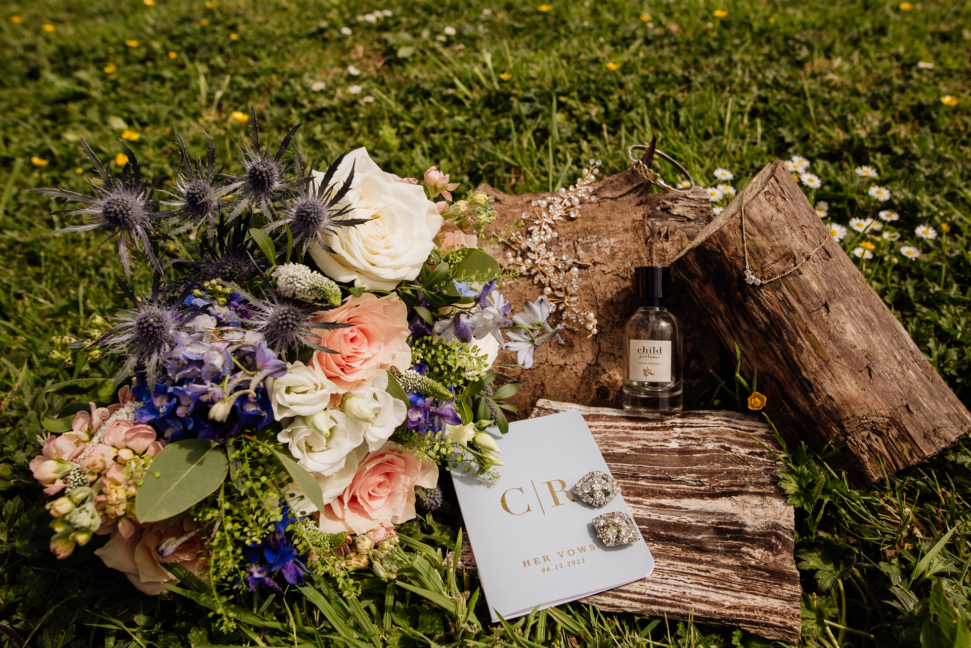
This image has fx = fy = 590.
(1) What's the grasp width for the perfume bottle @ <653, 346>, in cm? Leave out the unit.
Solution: 4
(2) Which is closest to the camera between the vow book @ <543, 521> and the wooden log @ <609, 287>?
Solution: vow book
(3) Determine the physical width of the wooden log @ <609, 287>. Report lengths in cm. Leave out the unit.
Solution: 19
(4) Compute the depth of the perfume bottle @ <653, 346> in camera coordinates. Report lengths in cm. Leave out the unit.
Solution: 44
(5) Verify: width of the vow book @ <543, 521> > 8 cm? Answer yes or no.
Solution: Yes.
